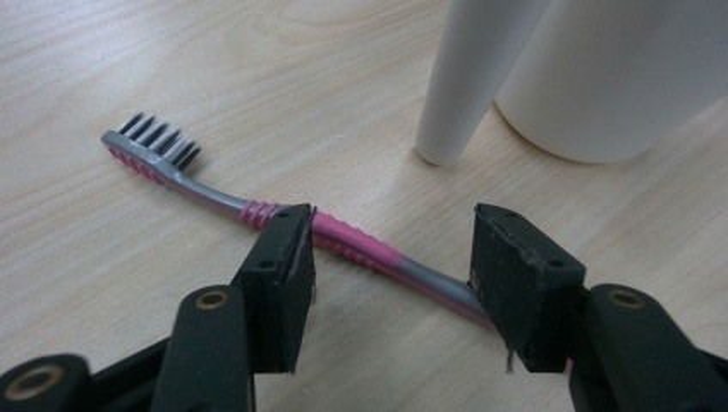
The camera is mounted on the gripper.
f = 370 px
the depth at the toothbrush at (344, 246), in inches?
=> Approx. 4.5 inches.
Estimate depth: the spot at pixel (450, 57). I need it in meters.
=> Approx. 0.090 meters.
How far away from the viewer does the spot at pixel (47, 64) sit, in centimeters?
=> Approx. 14.4 centimeters.
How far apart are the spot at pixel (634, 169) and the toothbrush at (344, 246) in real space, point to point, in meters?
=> Approx. 0.116 meters.
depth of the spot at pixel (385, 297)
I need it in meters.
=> Approx. 0.117 meters.
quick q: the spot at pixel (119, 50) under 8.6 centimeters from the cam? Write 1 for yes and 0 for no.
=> 0
